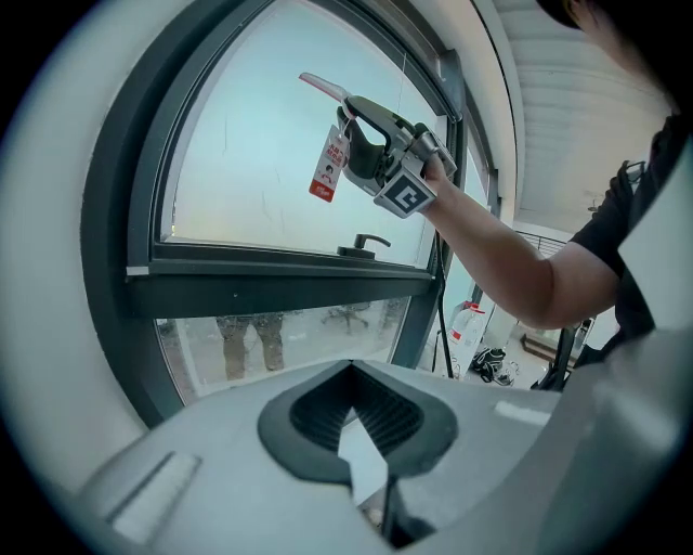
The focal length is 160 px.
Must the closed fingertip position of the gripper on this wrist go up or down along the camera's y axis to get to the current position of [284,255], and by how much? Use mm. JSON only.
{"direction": "up", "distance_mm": 94}

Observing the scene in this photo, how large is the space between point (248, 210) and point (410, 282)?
1.655ft

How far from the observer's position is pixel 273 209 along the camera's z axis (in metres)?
0.275

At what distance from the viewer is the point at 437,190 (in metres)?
0.189

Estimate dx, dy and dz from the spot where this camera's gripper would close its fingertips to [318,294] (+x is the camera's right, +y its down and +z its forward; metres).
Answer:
(-0.066, -0.026, 0.201)

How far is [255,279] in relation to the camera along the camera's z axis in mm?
226

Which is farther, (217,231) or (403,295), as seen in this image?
(403,295)

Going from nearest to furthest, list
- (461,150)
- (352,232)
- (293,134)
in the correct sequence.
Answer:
(293,134) < (352,232) < (461,150)

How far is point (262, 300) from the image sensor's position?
0.799 ft

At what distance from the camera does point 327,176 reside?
0.186 metres

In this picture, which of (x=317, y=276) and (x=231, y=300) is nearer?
(x=231, y=300)

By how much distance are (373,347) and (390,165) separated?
72.3 cm

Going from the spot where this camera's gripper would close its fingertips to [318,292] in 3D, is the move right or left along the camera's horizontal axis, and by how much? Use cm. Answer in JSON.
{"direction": "left", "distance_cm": 6.6}

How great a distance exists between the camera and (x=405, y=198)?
0.618ft

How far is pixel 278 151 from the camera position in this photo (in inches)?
9.84

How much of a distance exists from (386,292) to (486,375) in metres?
2.295

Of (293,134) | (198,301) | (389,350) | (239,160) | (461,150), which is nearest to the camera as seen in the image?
(198,301)

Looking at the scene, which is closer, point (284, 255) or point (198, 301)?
point (198, 301)

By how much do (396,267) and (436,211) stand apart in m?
0.280

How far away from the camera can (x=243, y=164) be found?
0.723 ft

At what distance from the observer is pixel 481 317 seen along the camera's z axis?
1256 millimetres

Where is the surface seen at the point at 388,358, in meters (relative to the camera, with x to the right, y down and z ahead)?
(0.222, 0.444, 0.860)

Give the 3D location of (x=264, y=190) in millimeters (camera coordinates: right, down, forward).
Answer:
(-153, -164, 256)

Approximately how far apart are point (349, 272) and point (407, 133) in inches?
10.23

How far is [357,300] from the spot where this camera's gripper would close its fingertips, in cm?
27.8

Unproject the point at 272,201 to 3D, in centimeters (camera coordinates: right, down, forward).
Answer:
(-14.2, -14.7, 27.0)

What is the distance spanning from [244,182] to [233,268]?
0.159 meters
